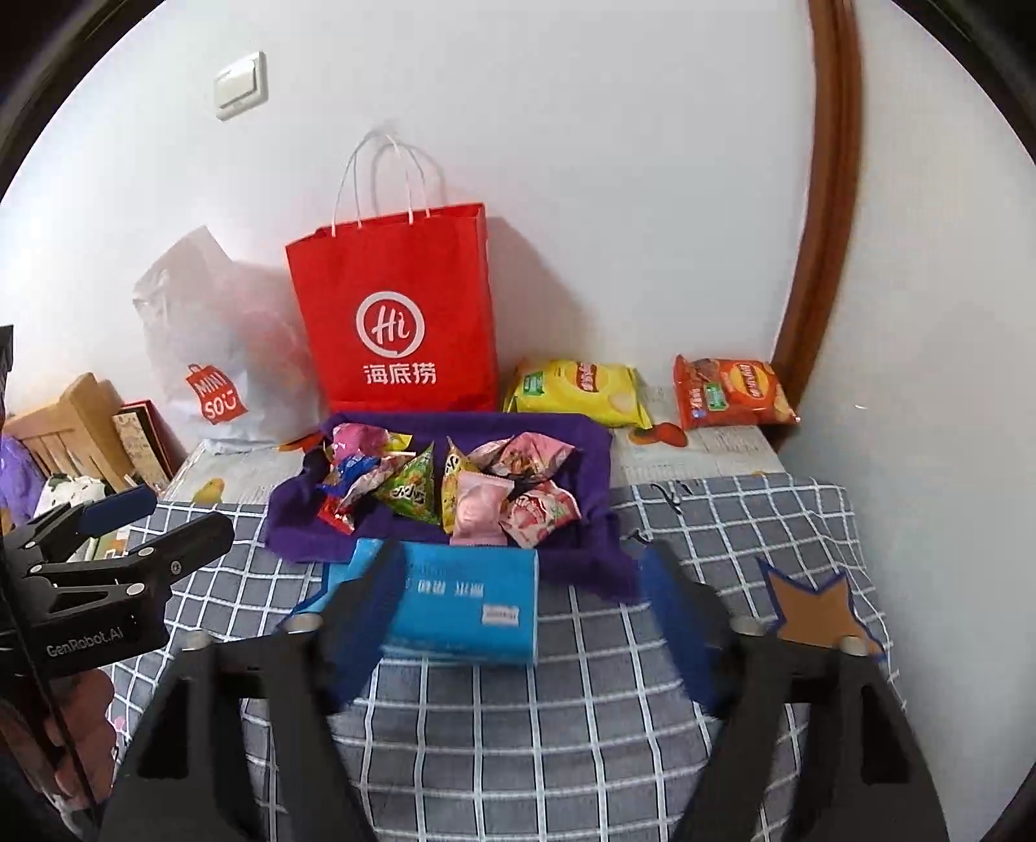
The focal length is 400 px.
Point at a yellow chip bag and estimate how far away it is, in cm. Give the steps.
Pixel: (602, 393)
Endpoints: (513, 386), (638, 398)
Apparent span = sqrt((638 - 513)**2 + (398 - 386)**2) = 126 px
True span ~ 16.6 cm
Distance from the camera = focal length * true span / apparent span = 400 * 16.6 / 126 = 52.7 cm
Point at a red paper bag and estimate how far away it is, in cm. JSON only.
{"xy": [394, 293], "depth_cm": 39.7}
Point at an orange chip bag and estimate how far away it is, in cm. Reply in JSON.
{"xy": [717, 393], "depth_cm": 51.2}
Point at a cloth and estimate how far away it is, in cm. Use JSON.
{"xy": [584, 554], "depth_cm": 32.4}
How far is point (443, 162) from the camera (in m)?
0.387
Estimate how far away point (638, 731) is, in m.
0.232
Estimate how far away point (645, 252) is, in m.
0.471
